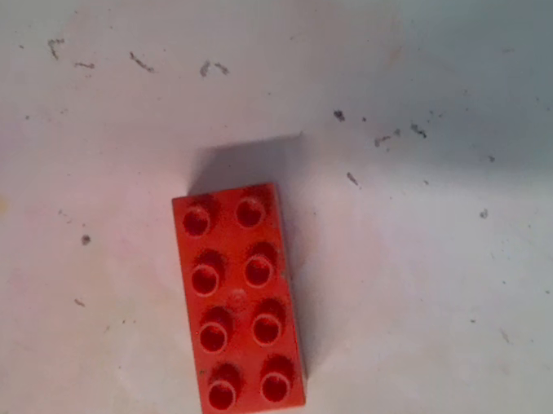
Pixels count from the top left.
Operator: How wide do my fingers need to spread to hold the free red brick? Roughly is fine.
Robot: around 3 centimeters
Operator: Quick one: depth of the free red brick? Roughly is fine.
Robot: around 17 centimeters
